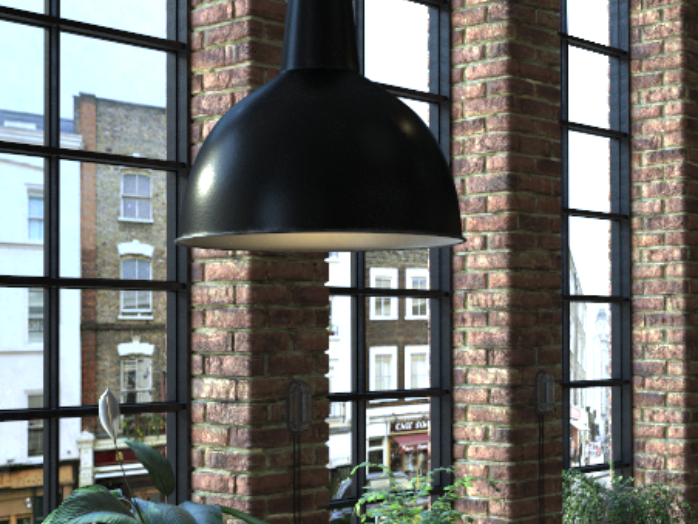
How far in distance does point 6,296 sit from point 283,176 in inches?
57.4

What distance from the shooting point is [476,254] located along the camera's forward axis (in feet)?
15.4

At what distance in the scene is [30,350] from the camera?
3502mm

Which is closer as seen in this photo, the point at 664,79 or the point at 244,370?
the point at 244,370

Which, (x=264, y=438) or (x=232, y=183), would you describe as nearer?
(x=232, y=183)

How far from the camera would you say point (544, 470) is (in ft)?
15.5

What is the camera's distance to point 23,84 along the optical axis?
3.52m

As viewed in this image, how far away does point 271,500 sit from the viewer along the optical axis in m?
3.72

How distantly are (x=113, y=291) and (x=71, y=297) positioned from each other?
141 millimetres

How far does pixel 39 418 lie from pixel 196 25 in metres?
1.20

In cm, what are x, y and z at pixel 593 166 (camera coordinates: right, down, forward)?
(99, -39, 558)

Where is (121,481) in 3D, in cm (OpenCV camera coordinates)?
(-62, 60, 370)

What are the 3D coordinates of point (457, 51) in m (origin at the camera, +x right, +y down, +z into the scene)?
(0.38, -0.73, 4.80)

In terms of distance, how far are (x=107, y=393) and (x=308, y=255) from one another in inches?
29.9

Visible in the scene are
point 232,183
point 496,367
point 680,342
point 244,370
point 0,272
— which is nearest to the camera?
point 232,183

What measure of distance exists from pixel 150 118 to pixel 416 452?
156cm

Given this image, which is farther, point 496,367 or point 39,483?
point 496,367

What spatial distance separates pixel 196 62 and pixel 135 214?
0.47 meters

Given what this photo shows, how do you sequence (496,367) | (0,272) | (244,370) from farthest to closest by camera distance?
1. (496,367)
2. (244,370)
3. (0,272)

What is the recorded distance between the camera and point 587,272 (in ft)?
18.1

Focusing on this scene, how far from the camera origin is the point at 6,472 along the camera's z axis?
3.43 m

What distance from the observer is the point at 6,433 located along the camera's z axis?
3.44 meters

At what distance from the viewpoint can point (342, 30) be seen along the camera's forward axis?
8.00 ft
